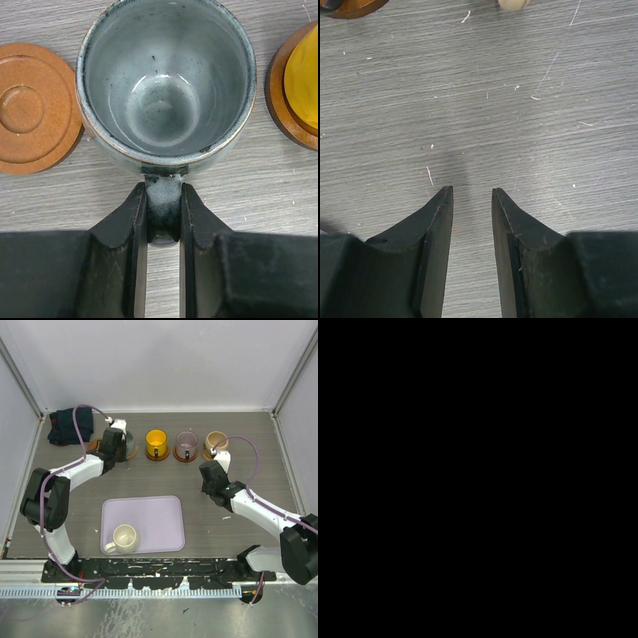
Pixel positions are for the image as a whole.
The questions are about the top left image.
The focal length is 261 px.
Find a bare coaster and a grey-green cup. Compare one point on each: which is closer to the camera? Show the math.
Bare coaster: pixel (18, 107), depth ≈ 21.9 cm
Grey-green cup: pixel (166, 79), depth ≈ 15.5 cm
Compare the depths: 15.5 < 21.9
Answer: grey-green cup
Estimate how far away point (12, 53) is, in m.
0.214
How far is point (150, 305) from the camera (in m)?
0.219
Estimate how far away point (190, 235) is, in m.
0.088
